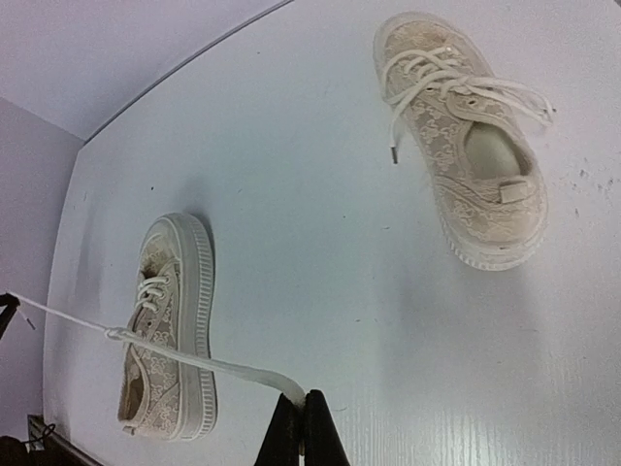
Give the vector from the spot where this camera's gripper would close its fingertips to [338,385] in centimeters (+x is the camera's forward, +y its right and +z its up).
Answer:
(15.6, 2.6, -7.1)

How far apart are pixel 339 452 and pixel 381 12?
0.435 meters

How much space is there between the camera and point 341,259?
0.282 metres

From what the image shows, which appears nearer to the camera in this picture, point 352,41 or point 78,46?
point 352,41

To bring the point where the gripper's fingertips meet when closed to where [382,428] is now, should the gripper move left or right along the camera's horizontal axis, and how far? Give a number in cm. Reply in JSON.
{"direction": "right", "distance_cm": 5.8}

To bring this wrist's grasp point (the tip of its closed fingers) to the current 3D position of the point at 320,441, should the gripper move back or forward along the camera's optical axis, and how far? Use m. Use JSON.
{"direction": "back", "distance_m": 0.028}

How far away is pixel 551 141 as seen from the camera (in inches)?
8.34

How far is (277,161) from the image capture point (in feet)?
1.155

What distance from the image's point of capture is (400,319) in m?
0.242

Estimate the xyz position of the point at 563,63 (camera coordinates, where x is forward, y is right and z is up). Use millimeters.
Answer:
(215, 240, 157)

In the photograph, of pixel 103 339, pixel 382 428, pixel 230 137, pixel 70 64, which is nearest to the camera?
pixel 382 428

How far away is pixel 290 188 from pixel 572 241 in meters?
0.258

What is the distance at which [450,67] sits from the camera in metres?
0.211

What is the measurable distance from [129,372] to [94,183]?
1.673 feet

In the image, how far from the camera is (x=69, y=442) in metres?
0.443

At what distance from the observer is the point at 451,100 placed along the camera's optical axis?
0.201 m

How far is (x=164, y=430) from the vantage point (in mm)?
255

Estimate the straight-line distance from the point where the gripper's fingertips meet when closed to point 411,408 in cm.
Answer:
16.4

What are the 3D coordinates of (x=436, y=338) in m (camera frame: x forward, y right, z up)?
(0.224, 0.097, -0.076)

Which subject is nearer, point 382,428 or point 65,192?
point 382,428

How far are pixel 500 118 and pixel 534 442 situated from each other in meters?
0.219

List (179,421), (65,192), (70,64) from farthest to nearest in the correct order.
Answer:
(65,192), (70,64), (179,421)

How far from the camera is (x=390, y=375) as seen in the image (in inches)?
9.14

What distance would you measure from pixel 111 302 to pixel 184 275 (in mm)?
234

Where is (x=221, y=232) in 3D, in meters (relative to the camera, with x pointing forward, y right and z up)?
(0.364, -0.091, 0.001)

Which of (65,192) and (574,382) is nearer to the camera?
(574,382)

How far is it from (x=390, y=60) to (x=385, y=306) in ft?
0.655
